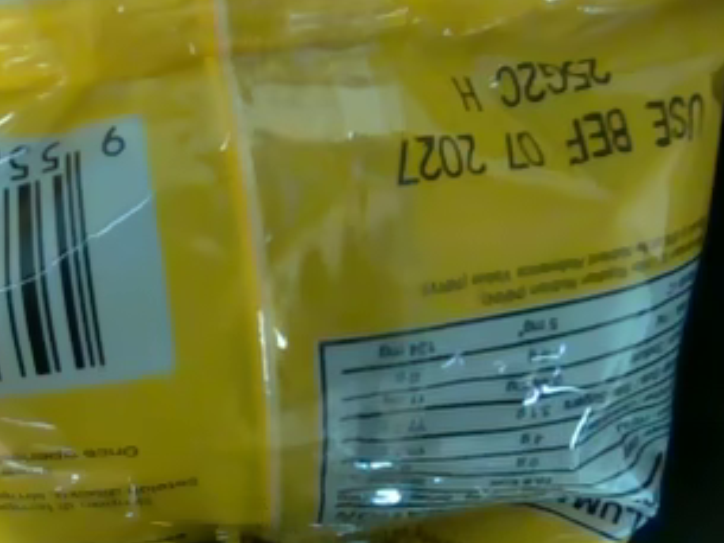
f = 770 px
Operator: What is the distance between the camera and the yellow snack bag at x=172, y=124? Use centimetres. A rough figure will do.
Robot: 7 cm
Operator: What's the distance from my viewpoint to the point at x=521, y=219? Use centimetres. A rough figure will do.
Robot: 8 cm
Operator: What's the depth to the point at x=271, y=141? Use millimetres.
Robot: 68 mm
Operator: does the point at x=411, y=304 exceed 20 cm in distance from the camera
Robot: no
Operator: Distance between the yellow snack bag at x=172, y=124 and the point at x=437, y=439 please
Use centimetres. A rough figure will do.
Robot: 4 cm
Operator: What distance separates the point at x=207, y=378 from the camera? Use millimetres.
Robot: 75 mm
